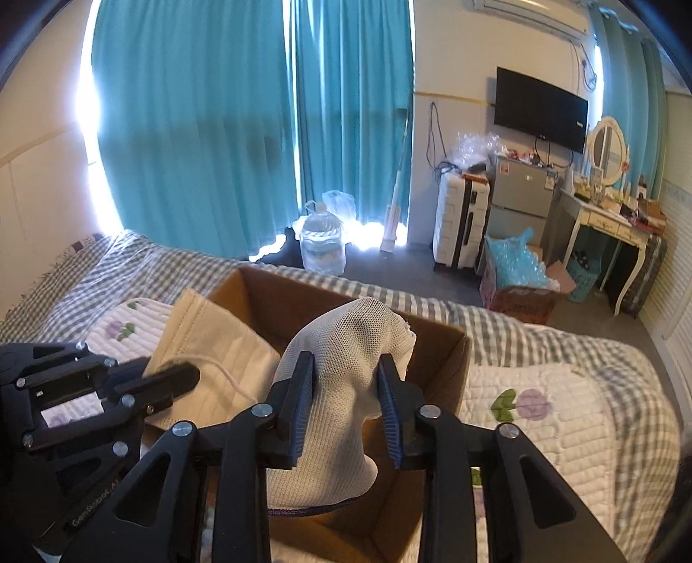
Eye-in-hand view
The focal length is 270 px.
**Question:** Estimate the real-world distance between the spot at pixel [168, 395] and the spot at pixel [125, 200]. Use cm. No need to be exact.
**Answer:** It's about 112 cm.

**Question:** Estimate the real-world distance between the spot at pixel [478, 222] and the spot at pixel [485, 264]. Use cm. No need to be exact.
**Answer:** It's about 25 cm.

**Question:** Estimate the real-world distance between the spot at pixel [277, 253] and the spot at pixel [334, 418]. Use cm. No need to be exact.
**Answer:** It's about 174 cm.

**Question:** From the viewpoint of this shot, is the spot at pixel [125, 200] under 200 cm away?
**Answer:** Yes.

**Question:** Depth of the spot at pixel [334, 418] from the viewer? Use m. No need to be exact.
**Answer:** 0.10 m, roughly.

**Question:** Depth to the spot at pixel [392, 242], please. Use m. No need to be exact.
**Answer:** The depth is 1.88 m.

